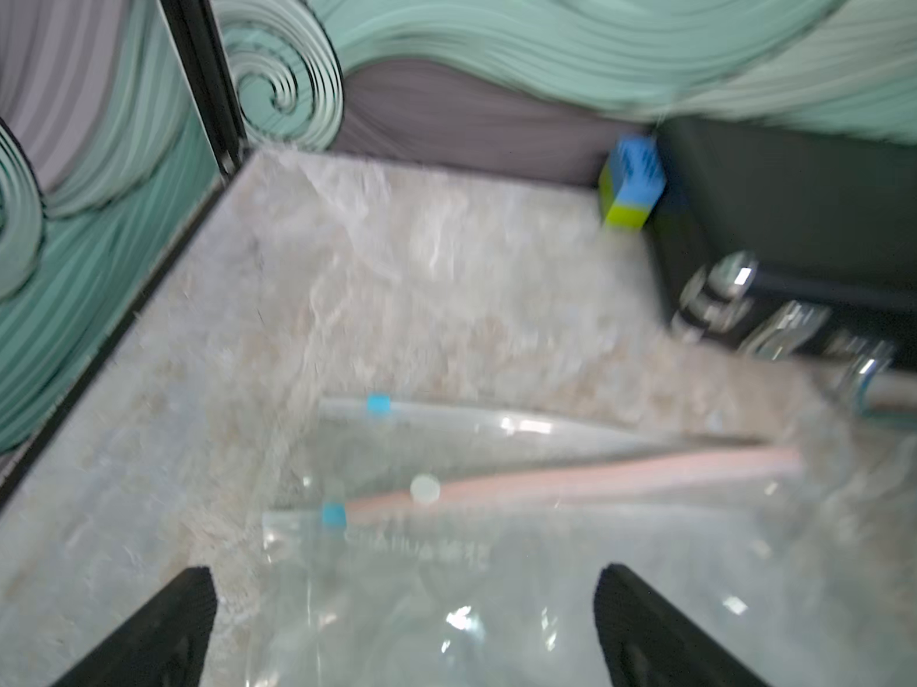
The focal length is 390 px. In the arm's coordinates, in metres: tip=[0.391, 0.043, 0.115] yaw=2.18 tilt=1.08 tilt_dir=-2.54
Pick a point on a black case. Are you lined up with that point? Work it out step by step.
Black case: at (808, 234)
Going straight down, the gripper lands at: (399, 616)
Error right in the image ≈ 0.268 m
Error up in the image ≈ 0.196 m
Image right, in the arm's axes = (cos(yaw), sin(yaw)) = (cos(2.18), sin(2.18)) = (-0.572, 0.820)
Image up, in the arm's axes = (-sin(yaw), cos(yaw)) = (-0.820, -0.572)
Move = error right × image right + error up × image up = 0.268 × (-0.572, 0.820) + 0.196 × (-0.820, -0.572) = (-0.314, 0.108) m
Goal = tip + move = (0.391, 0.043) + (-0.314, 0.108) = (0.077, 0.151) m
Distance to move = √((-0.314)² + 0.108²) = 0.332 m
Lined up (within 0.02 m)? 0.332 ≥ 0.02, so no
